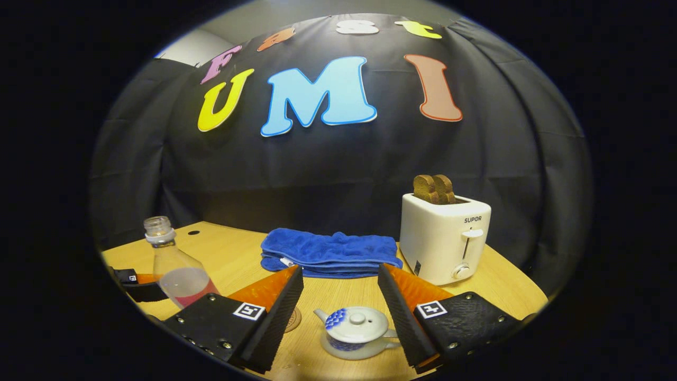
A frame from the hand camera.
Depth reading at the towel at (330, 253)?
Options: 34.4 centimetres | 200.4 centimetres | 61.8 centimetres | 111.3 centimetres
34.4 centimetres
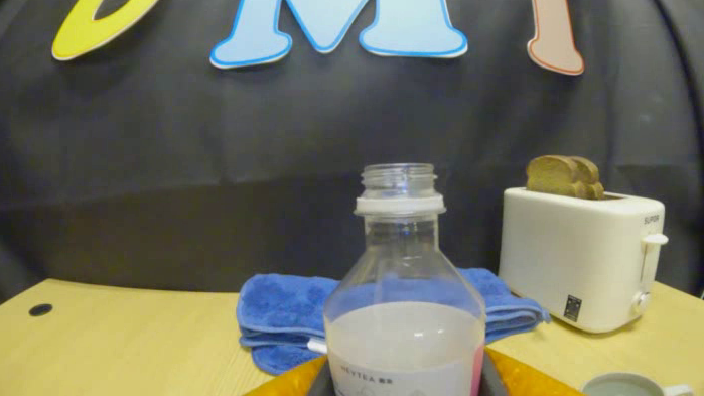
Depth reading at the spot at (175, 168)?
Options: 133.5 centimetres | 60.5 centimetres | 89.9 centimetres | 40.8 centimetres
40.8 centimetres
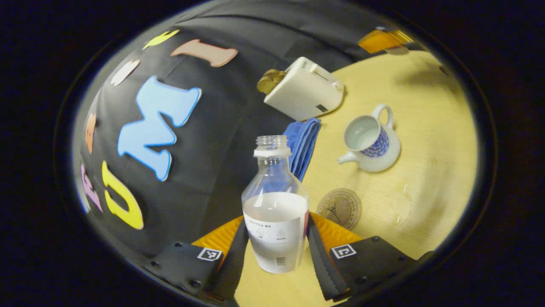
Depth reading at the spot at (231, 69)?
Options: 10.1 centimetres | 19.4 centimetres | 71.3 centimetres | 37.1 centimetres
37.1 centimetres
